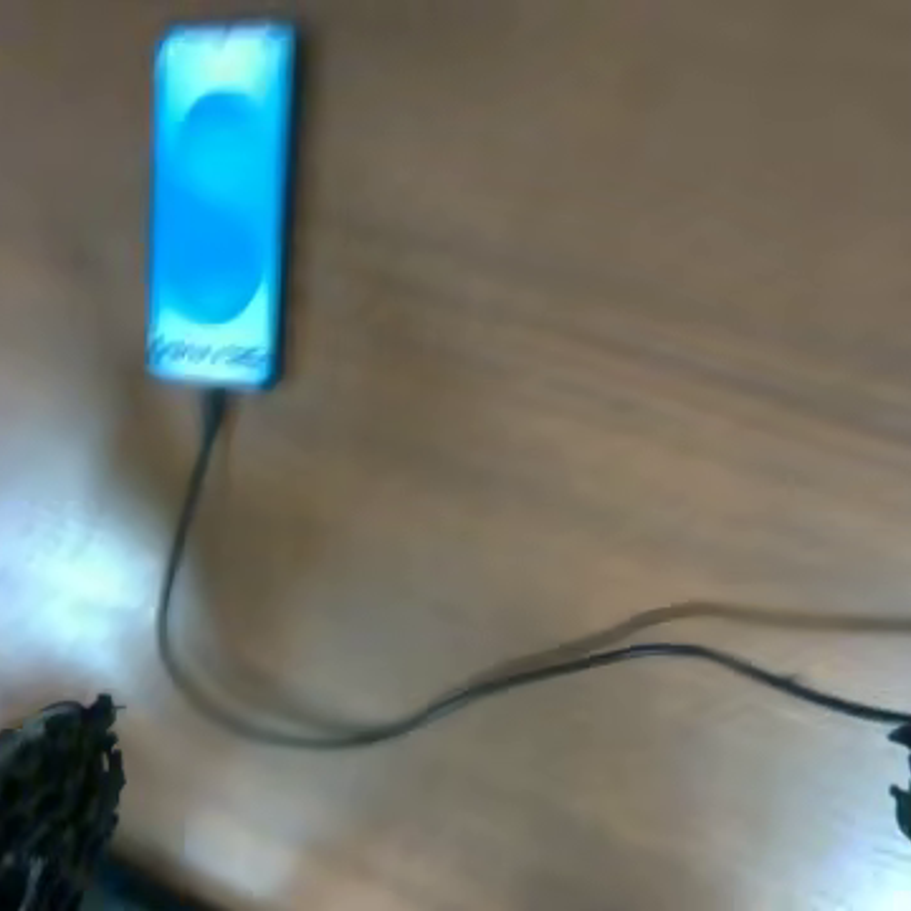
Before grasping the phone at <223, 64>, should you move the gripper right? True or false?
false
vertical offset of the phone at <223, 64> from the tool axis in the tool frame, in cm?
Move the gripper 7.8 centimetres up.
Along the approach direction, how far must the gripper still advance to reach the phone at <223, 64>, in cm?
That'd be 33.6 centimetres.
